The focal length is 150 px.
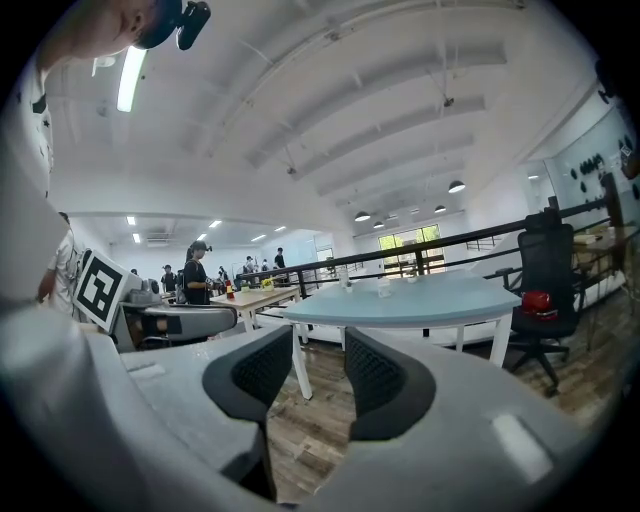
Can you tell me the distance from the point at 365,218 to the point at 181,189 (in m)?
4.942

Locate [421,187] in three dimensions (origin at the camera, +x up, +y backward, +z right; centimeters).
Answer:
(276.5, -539.3, 439.7)

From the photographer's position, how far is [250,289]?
233.7 cm

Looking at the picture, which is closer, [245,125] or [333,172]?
[245,125]

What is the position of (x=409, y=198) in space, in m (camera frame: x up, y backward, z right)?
(2.371, -5.823, 4.012)

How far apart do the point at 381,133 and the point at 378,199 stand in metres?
3.666

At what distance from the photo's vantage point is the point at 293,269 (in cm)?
205.9

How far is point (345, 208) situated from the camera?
7010 mm

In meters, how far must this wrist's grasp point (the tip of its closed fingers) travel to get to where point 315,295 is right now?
1.149

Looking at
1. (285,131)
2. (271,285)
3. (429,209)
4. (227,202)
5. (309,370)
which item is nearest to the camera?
(309,370)

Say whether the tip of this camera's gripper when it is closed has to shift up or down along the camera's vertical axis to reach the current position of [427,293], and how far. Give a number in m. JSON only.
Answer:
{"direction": "down", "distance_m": 0.162}

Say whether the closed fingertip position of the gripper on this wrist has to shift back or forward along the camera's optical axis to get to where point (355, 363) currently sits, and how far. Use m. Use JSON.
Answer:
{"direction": "back", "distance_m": 0.019}

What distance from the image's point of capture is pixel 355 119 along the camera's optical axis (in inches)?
102.96

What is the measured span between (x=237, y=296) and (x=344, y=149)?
4089 mm

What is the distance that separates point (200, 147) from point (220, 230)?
4216mm

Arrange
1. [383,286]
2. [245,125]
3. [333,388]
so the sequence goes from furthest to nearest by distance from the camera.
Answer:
[245,125]
[333,388]
[383,286]

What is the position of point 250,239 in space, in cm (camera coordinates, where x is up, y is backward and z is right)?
(59.7, -649.3, -302.6)

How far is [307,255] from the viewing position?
19.981 ft

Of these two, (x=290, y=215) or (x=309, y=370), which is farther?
(x=290, y=215)

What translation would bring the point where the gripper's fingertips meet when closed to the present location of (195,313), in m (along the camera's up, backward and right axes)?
(-0.009, -0.017, -0.117)

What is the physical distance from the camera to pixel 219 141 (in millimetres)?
2130

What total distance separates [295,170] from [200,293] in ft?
8.821

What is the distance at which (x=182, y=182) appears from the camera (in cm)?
210.6

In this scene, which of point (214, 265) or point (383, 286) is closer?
point (383, 286)

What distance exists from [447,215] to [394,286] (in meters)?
6.852

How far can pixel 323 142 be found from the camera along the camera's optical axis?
3259mm

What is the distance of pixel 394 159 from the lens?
4.086 meters
